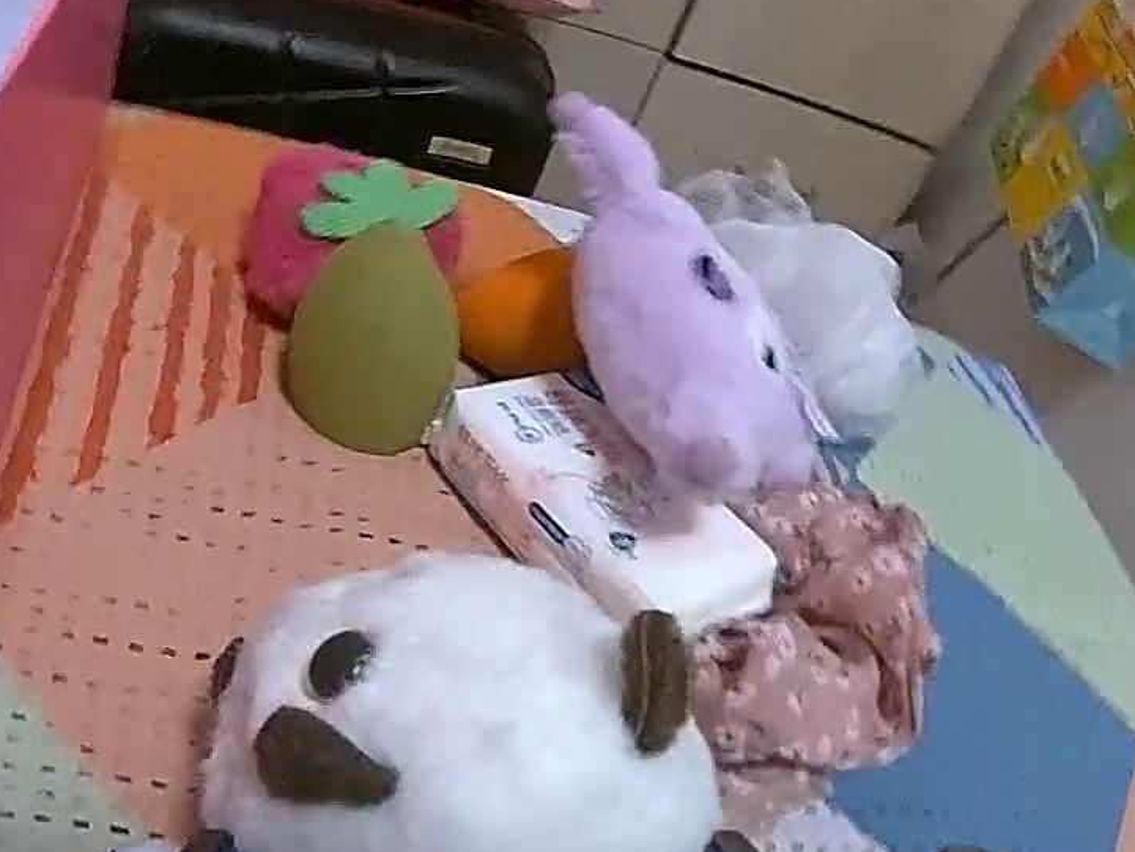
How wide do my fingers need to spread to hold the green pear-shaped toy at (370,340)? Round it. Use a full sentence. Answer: The width across the green pear-shaped toy at (370,340) works out to 4 cm.
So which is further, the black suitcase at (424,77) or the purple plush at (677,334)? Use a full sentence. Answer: Of the black suitcase at (424,77) and the purple plush at (677,334), the more distant from the viewpoint is the black suitcase.
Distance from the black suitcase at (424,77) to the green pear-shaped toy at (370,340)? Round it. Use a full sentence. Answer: The segment joining the green pear-shaped toy at (370,340) and the black suitcase at (424,77) has a length of 63 cm.
